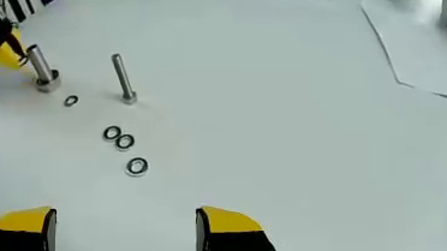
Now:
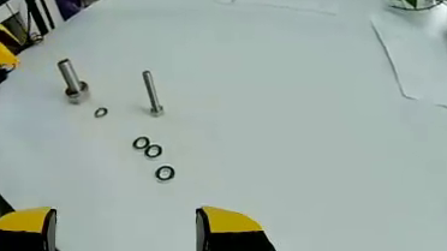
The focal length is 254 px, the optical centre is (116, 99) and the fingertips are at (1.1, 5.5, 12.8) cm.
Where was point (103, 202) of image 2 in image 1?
[72, 198]
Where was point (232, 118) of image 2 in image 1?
[212, 105]
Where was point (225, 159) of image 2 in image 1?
[204, 150]
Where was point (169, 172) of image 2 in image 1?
[141, 164]
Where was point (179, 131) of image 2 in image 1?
[154, 121]
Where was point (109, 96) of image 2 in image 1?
[80, 83]
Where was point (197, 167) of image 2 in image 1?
[173, 159]
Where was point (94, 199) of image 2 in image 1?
[62, 195]
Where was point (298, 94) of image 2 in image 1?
[285, 79]
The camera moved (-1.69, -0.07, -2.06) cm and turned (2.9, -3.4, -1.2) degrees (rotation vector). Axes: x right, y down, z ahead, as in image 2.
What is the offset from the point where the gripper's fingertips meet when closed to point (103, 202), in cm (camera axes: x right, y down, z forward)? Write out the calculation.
Match in image 1: (72, 198)
Lens distortion: too large to triangulate
Depth by eye: about 23.3 cm
Right of the camera: about -1.2 cm
Down from the camera: about 10.0 cm
Offset = (right, down, depth) - fingertips = (-1.2, 10.0, 23.3) - (1.1, 5.5, 12.8) = (-2.3, 4.5, 10.5) cm
Between the fingers? no
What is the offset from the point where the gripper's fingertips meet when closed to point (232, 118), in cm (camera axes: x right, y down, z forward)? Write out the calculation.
Match in image 1: (212, 105)
Lens distortion: too large to triangulate
Depth by eye: about 26.5 cm
Right of the camera: about 13.1 cm
Down from the camera: about 2.1 cm
Offset = (right, down, depth) - fingertips = (13.1, 2.1, 26.5) - (1.1, 5.5, 12.8) = (12.0, -3.4, 13.7) cm
Between the fingers? no
